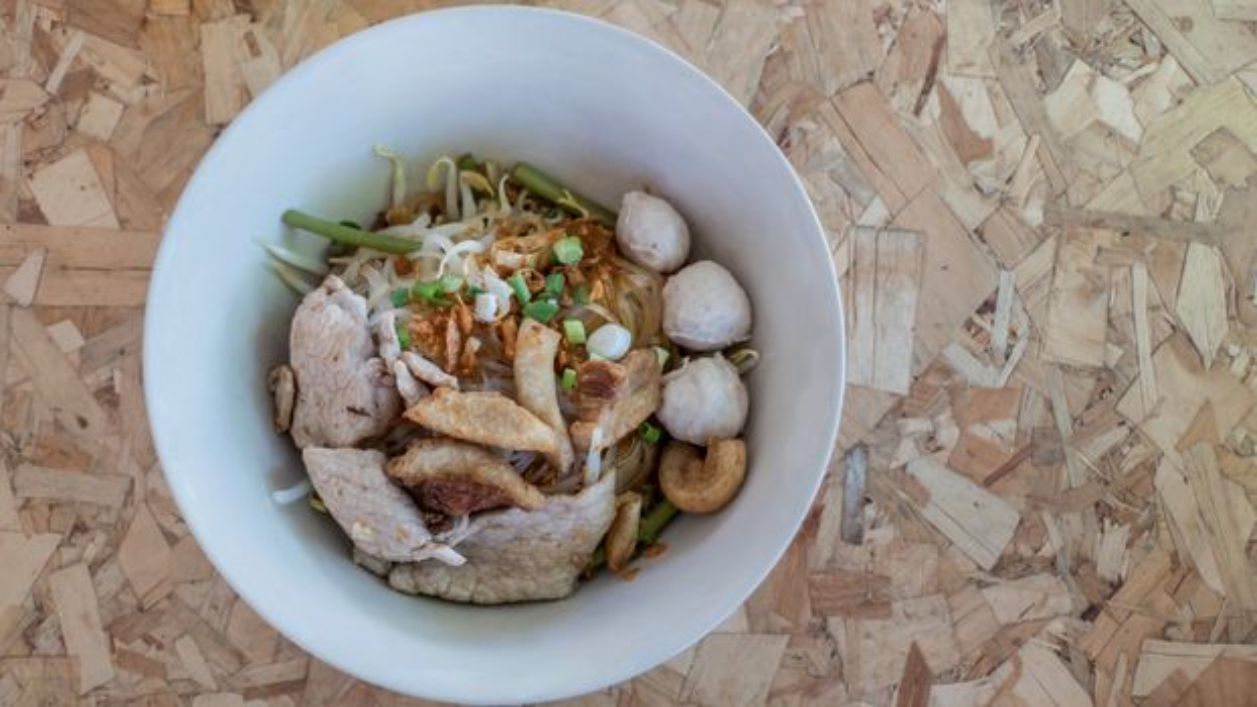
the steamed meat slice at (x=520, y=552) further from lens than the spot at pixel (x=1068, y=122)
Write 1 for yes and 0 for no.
0
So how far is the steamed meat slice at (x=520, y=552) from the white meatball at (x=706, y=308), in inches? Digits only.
3.2
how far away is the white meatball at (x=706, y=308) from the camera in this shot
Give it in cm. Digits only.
46.4
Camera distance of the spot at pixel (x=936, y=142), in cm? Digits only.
52.7
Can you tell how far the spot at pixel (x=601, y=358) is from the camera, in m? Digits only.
0.461
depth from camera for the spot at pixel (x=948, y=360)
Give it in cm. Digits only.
51.9
